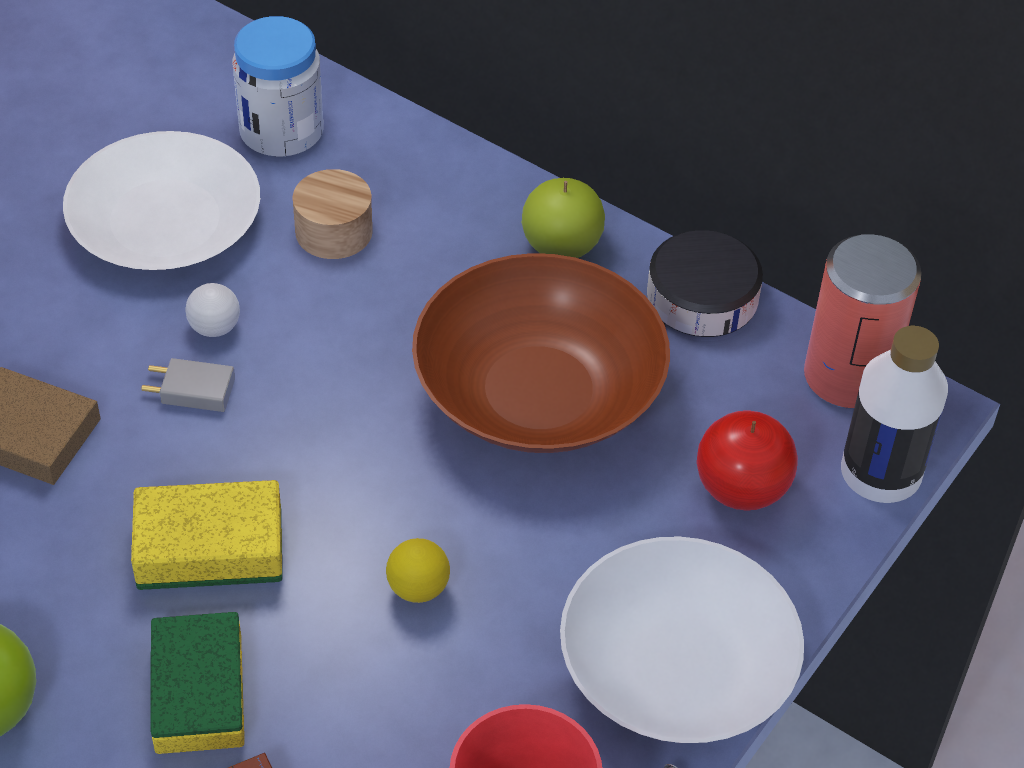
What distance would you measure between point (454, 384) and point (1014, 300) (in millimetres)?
487

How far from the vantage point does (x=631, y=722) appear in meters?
1.301

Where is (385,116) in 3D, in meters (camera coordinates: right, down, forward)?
(-0.104, -0.220, 1.684)

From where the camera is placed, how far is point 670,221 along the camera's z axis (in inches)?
73.06

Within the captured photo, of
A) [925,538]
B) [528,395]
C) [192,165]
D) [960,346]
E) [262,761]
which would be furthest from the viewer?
[925,538]

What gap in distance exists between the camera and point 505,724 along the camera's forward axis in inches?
48.96

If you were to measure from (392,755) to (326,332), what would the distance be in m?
0.362

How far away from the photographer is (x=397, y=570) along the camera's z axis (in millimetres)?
1352

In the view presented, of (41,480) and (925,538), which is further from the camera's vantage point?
(925,538)

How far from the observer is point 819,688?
2197 millimetres

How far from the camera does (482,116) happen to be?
6.306 feet

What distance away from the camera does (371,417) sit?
148.0 centimetres

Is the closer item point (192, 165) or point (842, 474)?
point (842, 474)

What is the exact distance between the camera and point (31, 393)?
1.457 metres

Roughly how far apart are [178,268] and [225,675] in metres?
0.386

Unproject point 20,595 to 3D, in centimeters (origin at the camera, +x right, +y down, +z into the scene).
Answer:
(-32.9, 14.2, 137.3)

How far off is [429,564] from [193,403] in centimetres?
23.9
